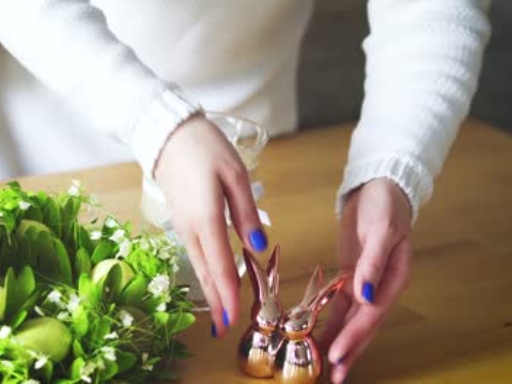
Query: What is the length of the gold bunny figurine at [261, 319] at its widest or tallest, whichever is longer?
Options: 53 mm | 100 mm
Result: 100 mm
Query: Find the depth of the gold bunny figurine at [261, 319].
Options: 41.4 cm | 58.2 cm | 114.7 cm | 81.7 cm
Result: 114.7 cm
